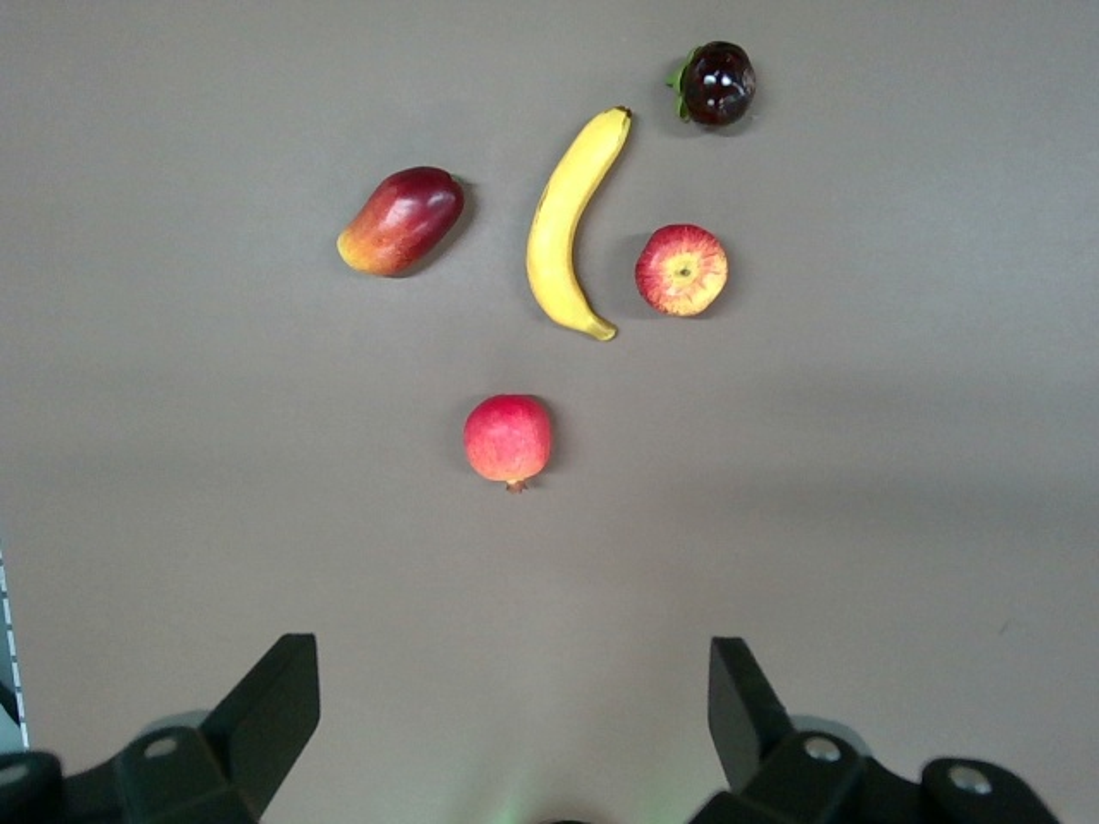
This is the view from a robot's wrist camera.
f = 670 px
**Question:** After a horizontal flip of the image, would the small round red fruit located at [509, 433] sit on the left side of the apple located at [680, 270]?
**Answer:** no

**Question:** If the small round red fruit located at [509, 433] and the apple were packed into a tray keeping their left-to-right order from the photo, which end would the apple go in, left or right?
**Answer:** right

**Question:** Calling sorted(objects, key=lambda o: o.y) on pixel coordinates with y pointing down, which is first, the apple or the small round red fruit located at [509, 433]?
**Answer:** the apple

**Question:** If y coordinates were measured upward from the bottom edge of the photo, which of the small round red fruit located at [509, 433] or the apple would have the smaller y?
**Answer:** the small round red fruit

